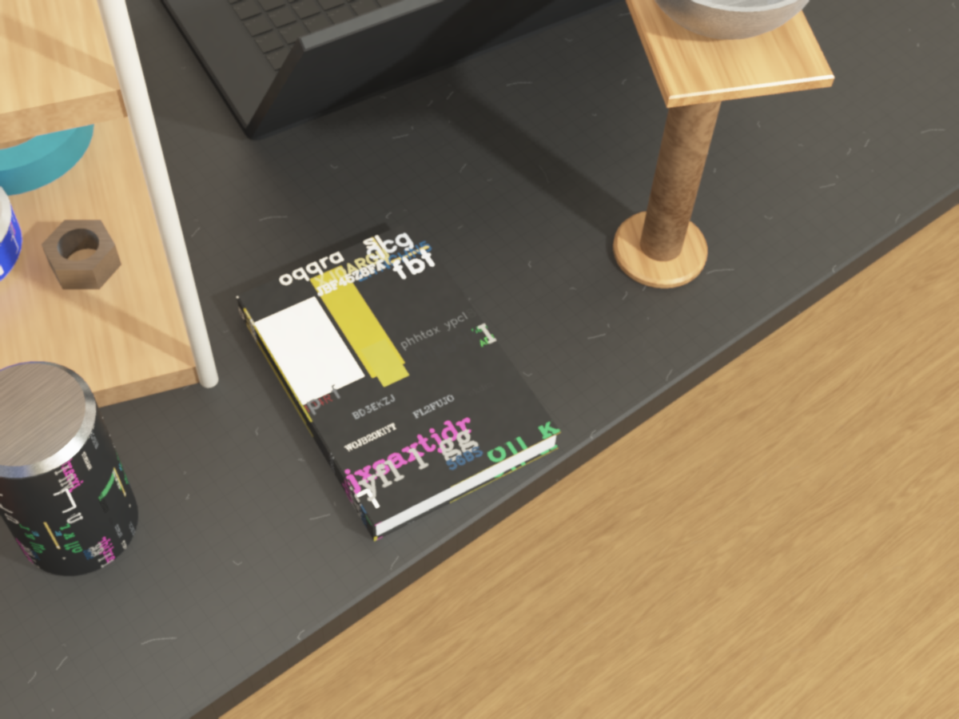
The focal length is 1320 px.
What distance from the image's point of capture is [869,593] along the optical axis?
1691 millimetres

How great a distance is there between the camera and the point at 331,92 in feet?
2.773

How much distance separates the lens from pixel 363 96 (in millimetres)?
916

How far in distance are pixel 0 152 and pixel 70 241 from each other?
0.079m

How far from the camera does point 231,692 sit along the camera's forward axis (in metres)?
0.696

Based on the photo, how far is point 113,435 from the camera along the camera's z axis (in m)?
0.771

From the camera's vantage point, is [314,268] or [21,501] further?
[314,268]

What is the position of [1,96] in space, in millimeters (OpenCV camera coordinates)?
(-212, -116, 583)

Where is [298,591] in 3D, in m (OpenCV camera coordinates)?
(-0.099, 0.127, 0.722)

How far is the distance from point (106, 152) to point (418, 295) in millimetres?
237

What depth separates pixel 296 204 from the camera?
34.29 inches

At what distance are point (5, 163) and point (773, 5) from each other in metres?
0.483

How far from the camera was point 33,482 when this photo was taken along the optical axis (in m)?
0.628

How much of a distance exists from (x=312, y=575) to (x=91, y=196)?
0.298 metres

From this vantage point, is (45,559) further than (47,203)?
No

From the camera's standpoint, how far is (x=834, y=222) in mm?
878

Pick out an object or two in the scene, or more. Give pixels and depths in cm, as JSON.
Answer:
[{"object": "book", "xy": [396, 378], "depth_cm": 77.6}]

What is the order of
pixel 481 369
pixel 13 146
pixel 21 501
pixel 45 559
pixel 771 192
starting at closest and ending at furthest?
1. pixel 21 501
2. pixel 45 559
3. pixel 481 369
4. pixel 13 146
5. pixel 771 192
